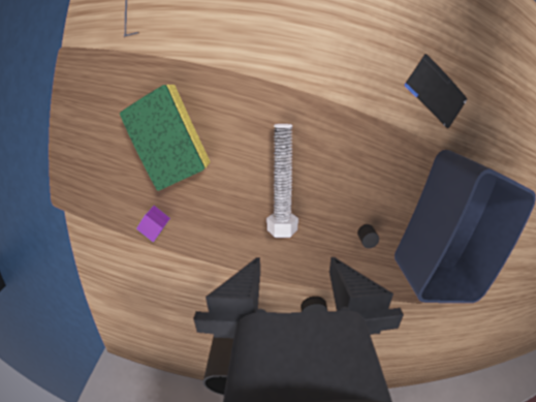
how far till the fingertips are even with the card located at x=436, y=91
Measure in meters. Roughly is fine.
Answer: 0.16
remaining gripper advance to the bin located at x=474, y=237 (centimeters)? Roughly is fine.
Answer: 16
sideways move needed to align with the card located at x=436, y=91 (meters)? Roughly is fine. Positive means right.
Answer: 0.18
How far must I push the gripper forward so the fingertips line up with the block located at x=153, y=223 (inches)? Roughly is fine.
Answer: 6
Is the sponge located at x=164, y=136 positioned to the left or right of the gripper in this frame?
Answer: left
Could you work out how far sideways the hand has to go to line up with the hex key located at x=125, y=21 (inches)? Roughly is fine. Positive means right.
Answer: -8
